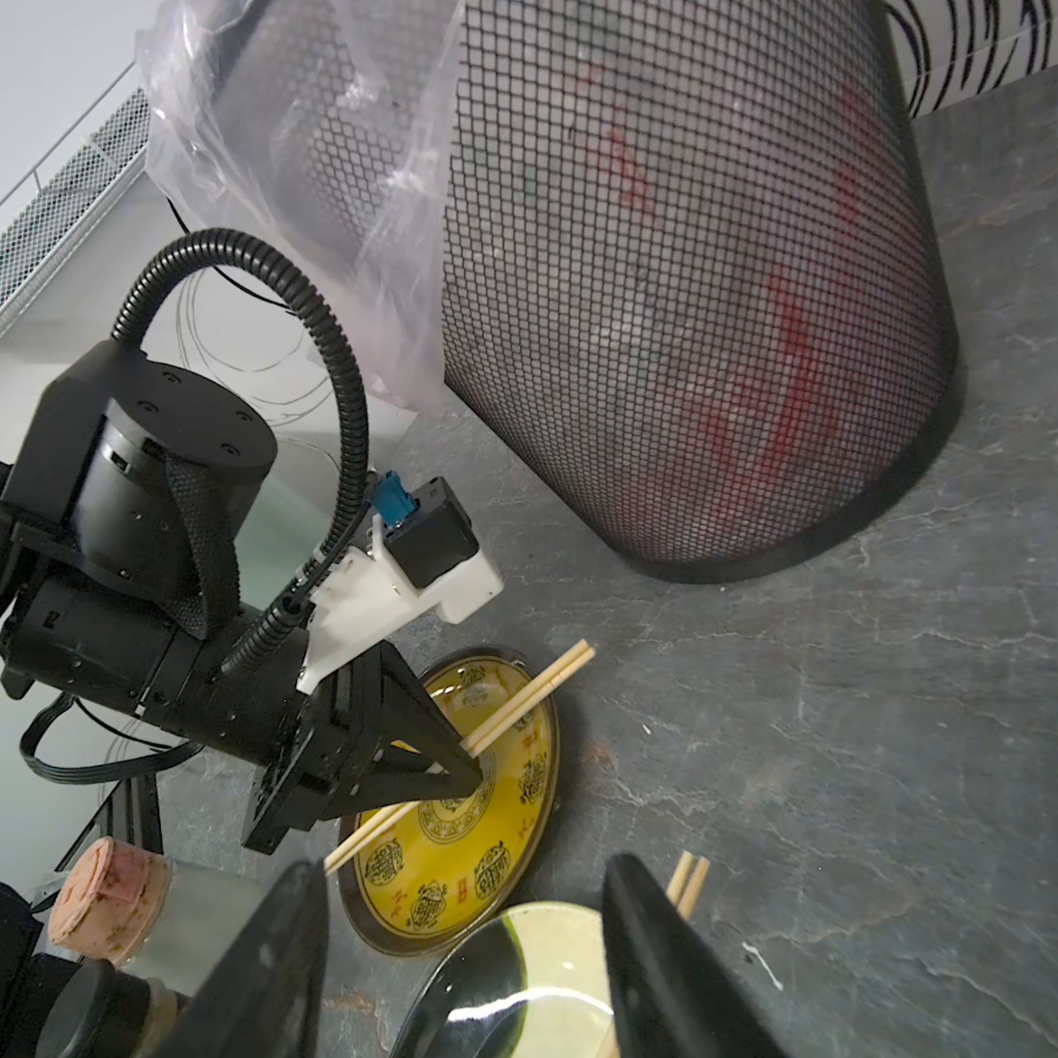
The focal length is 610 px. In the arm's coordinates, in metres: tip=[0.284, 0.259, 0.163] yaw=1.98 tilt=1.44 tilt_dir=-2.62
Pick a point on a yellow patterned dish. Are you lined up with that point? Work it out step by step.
Yellow patterned dish: pixel (427, 883)
Going straight down, the gripper lands: below the image
Error right in the image ≈ -0.149 m
Error up in the image ≈ 0.099 m
Image right, in the arm's axes = (cos(yaw), sin(yaw)) = (cos(1.98), sin(1.98)) = (-0.398, 0.917)
Image up, in the arm's axes = (-sin(yaw), cos(yaw)) = (-0.917, -0.398)
Move = error right × image right + error up × image up = -0.149 × (-0.398, 0.917) + 0.099 × (-0.917, -0.398) = (-0.031, -0.176) m
Goal = tip + move = (0.284, 0.259) + (-0.031, -0.176) = (0.253, 0.083) m
Distance to move = √((-0.031)² + (-0.176)²) = 0.179 m
Lined up (within 0.02 m)? 0.179 ≥ 0.02, so no
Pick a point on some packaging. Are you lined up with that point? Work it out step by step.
Packaging: pixel (301, 96)
Going straight down, the gripper lands: below the image
Error right in the image ≈ 0.026 m
Error up in the image ≈ 0.141 m
Image right, in the arm's axes = (cos(yaw), sin(yaw)) = (cos(1.98), sin(1.98)) = (-0.398, 0.917)
Image up, in the arm's axes = (-sin(yaw), cos(yaw)) = (-0.917, -0.398)
Move = error right × image right + error up × image up = 0.026 × (-0.398, 0.917) + 0.141 × (-0.917, -0.398) = (-0.140, -0.032) m
Goal = tip + move = (0.284, 0.259) + (-0.140, -0.032) = (0.144, 0.227) m
Distance to move = √((-0.140)² + (-0.032)²) = 0.144 m
Lined up (within 0.02 m)? 0.144 ≥ 0.02, so no
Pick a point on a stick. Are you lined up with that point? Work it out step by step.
Stick: pixel (572, 660)
Going straight down, the gripper lands: below the image
Error right in the image ≈ -0.038 m
Error up in the image ≈ 0.155 m
Image right, in the arm's axes = (cos(yaw), sin(yaw)) = (cos(1.98), sin(1.98)) = (-0.398, 0.917)
Image up, in the arm's axes = (-sin(yaw), cos(yaw)) = (-0.917, -0.398)
Move = error right × image right + error up × image up = -0.038 × (-0.398, 0.917) + 0.155 × (-0.917, -0.398) = (-0.127, -0.097) m
Goal = tip + move = (0.284, 0.259) + (-0.127, -0.097) = (0.157, 0.162) m
Distance to move = √((-0.127)² + (-0.097)²) = 0.160 m
Lined up (within 0.02 m)? 0.160 ≥ 0.02, so no
